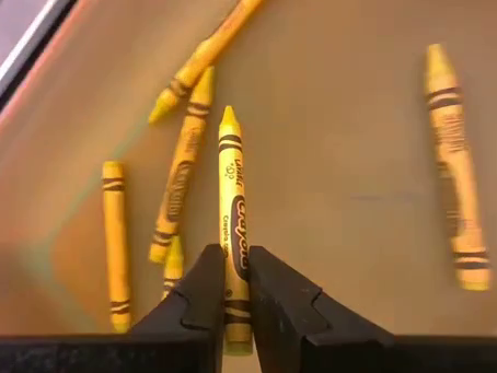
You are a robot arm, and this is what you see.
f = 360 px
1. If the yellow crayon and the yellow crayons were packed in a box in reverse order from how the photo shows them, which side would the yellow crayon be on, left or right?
right
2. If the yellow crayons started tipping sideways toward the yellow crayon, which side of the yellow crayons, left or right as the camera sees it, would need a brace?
left
